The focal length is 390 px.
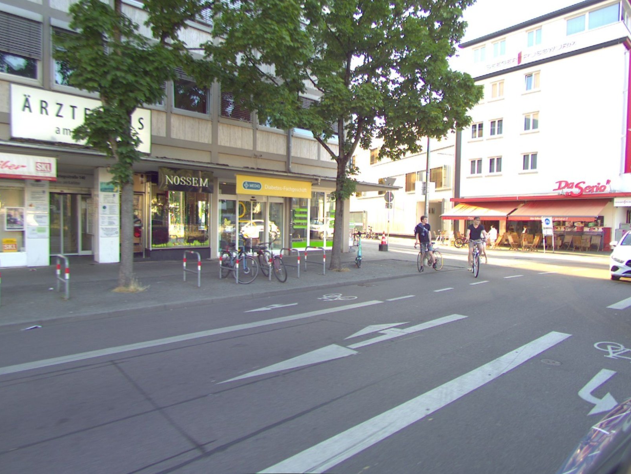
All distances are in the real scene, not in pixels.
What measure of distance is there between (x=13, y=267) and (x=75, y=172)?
4.07 meters

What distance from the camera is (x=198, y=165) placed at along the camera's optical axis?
12.1 meters

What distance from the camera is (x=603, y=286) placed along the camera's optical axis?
10.4 metres

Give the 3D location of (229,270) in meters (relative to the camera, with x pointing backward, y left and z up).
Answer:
(-10.38, 2.32, -0.87)

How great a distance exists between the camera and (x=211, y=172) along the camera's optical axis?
12.6 m

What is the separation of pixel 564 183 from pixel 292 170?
2095 centimetres

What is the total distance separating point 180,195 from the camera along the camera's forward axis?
57.5 ft

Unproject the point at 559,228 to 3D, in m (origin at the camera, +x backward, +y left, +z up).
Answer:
(-28.01, -16.68, 0.53)

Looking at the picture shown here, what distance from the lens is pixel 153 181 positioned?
13.1 metres

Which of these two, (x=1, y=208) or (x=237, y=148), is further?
(x=237, y=148)

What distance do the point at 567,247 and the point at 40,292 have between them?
93.8ft

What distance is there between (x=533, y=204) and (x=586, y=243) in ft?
13.3

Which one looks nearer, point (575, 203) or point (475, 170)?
point (575, 203)

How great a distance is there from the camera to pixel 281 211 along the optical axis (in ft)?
55.8

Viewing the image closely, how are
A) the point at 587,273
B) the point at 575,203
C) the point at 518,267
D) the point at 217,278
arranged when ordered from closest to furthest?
the point at 217,278 → the point at 587,273 → the point at 518,267 → the point at 575,203

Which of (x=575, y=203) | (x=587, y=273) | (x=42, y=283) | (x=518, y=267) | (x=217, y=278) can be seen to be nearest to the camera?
(x=42, y=283)

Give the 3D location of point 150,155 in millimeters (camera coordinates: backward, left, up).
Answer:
(-10996, 4765, 2272)

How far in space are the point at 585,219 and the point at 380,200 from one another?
2163 cm

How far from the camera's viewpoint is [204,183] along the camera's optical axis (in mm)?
12514

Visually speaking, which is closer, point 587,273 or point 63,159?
point 63,159

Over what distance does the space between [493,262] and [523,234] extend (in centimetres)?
1533

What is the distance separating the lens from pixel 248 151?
15443 mm

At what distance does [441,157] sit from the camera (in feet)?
118
